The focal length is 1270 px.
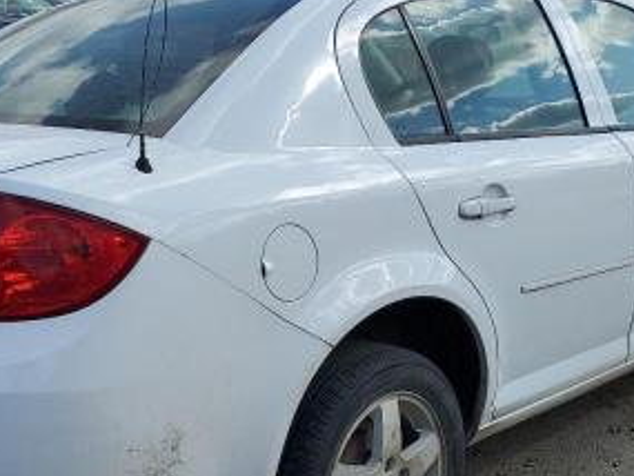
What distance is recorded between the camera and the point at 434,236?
3.10m

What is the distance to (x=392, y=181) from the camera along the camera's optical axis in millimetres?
3012

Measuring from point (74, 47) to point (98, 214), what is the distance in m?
1.12

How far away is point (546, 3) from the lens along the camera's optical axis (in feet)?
12.7

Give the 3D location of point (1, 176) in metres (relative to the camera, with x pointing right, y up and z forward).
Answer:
(-0.64, 0.12, 2.55)

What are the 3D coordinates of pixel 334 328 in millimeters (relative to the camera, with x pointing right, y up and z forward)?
(39, -198, 2784)

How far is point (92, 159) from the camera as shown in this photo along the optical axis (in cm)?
267

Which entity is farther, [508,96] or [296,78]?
[508,96]

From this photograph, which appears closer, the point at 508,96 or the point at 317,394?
the point at 317,394

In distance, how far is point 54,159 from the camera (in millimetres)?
2662

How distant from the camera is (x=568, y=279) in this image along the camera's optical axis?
357 cm

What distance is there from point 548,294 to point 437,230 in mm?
547

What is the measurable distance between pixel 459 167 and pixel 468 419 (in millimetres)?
676

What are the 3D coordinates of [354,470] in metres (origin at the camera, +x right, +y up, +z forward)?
(0.09, -0.54, 2.92)

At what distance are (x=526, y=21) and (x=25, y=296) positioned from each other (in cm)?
190

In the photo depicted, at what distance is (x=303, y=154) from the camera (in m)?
2.90

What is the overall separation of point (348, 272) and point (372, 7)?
2.58 ft

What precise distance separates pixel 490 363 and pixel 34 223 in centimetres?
136

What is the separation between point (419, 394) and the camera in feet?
10.0

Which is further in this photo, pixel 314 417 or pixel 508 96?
pixel 508 96

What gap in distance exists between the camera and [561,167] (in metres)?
3.55
